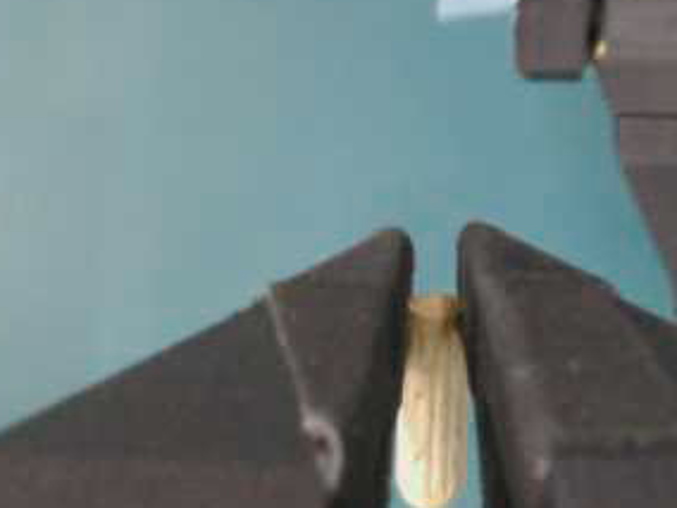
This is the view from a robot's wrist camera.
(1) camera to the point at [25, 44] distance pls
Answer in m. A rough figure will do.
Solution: 0.34
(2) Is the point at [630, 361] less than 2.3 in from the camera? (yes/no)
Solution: no
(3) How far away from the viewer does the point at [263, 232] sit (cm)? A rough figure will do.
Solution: 32
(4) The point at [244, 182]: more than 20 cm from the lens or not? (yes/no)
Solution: yes
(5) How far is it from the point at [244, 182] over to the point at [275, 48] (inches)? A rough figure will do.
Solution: 1
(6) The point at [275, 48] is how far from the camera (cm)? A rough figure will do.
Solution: 33
